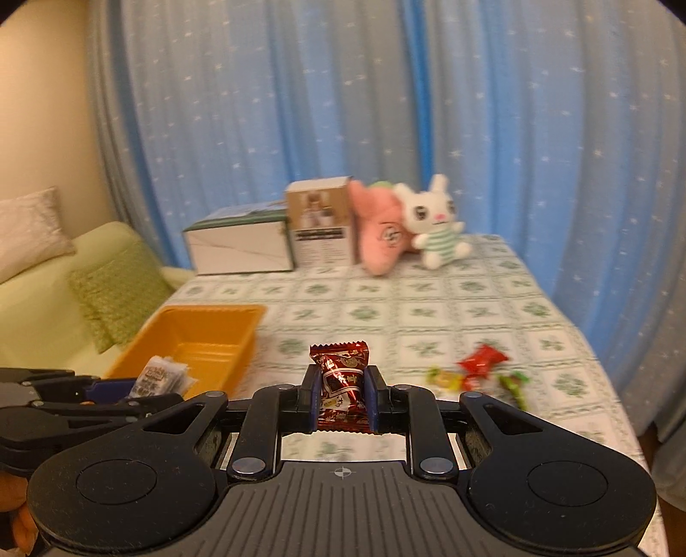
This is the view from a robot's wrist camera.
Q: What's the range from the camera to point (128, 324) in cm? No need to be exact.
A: roughly 110 centimeters
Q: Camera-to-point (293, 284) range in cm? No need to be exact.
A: roughly 67 centimeters
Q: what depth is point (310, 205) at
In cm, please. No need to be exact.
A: roughly 66 centimeters
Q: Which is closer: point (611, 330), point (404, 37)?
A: point (404, 37)
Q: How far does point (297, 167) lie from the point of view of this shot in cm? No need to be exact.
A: roughly 100 centimeters
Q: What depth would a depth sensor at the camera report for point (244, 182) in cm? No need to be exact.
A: roughly 104 centimeters
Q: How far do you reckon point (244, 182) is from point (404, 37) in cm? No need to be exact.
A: roughly 71 centimeters
